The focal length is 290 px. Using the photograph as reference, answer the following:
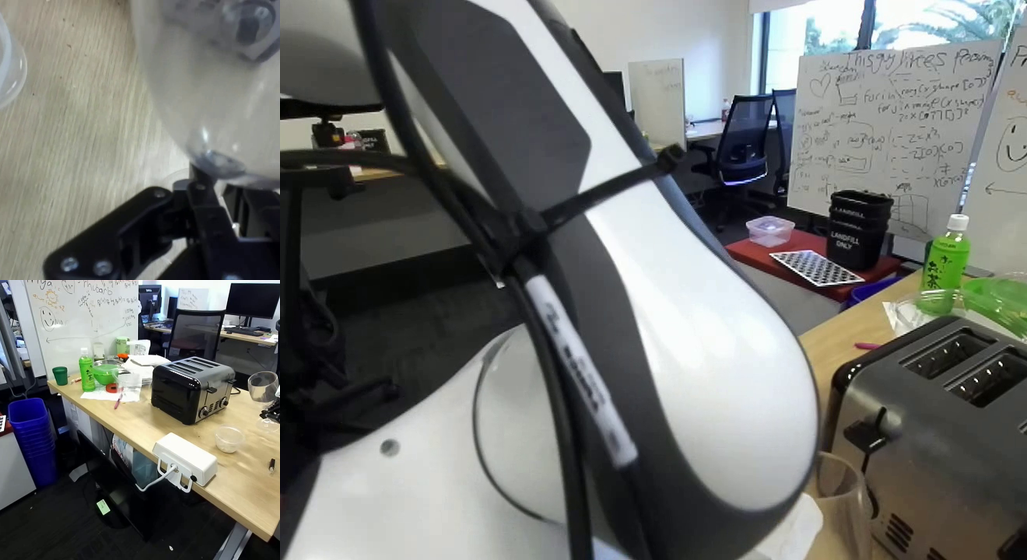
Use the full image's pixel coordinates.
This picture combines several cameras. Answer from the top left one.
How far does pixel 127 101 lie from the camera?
24.6cm

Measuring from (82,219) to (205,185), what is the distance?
0.11 m

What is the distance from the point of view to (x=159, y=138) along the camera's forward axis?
0.24 meters

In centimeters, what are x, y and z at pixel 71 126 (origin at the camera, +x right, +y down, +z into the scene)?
(-5.2, -1.0, 22.4)

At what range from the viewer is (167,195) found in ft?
0.39

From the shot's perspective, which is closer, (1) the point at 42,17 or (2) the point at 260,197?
(2) the point at 260,197

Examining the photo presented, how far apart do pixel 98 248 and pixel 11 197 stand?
12.9 cm

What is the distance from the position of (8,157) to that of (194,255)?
0.16m

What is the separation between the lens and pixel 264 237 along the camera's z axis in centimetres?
10.0

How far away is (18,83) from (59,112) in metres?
0.04

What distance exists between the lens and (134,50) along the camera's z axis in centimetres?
26.3

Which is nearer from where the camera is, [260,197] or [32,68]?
[260,197]

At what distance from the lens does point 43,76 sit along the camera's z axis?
23.0cm

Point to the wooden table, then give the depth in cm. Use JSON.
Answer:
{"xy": [70, 155], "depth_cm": 21.7}

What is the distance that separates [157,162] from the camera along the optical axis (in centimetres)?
23.7

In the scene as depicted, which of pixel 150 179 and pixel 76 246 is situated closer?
pixel 76 246

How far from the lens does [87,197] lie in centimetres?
21.2

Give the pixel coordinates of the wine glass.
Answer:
(256, 117)

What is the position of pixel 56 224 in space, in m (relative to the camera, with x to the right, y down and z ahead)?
(-0.056, 0.058, 0.200)
